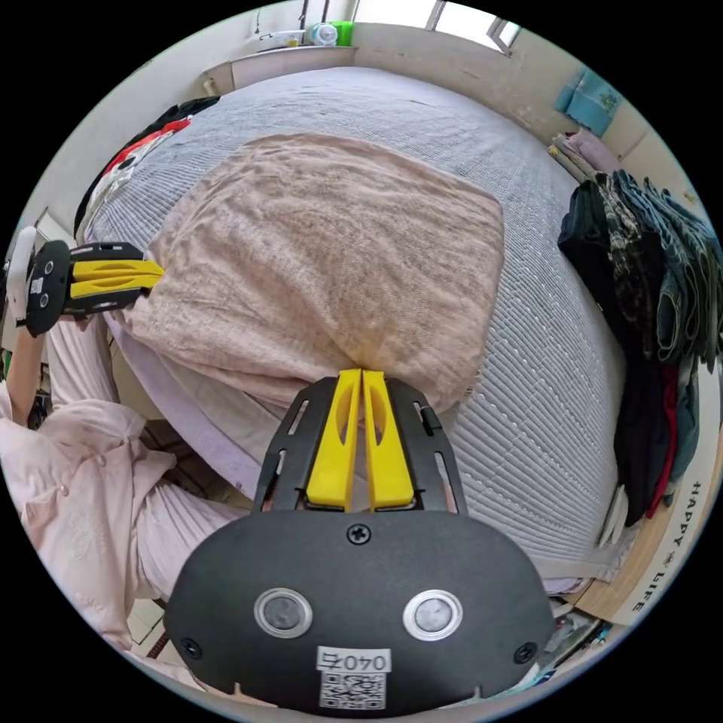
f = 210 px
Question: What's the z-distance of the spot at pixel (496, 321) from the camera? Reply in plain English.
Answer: From the viewpoint of this photo, the spot at pixel (496, 321) is 0.199 metres away.

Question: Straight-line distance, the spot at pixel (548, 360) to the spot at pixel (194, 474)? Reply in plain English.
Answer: The direct distance between the spot at pixel (548, 360) and the spot at pixel (194, 474) works out to 0.675 metres.

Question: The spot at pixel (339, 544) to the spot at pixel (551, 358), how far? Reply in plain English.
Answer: The spot at pixel (339, 544) and the spot at pixel (551, 358) sit about 0.301 metres from each other.

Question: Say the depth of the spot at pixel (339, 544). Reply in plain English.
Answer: The camera sees the spot at pixel (339, 544) at a depth of 0.041 metres.

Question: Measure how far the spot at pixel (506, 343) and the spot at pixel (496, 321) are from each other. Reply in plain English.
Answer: The Euclidean distance from the spot at pixel (506, 343) to the spot at pixel (496, 321) measures 0.027 metres.

